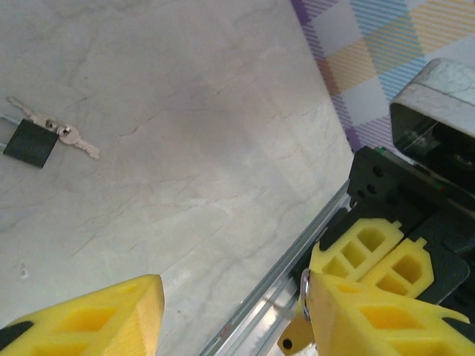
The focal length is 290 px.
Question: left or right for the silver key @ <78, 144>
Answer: left

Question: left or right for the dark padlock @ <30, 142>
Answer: left

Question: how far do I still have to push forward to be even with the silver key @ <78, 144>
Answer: ~183 millimeters

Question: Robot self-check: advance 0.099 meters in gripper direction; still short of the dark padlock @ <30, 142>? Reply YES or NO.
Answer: YES

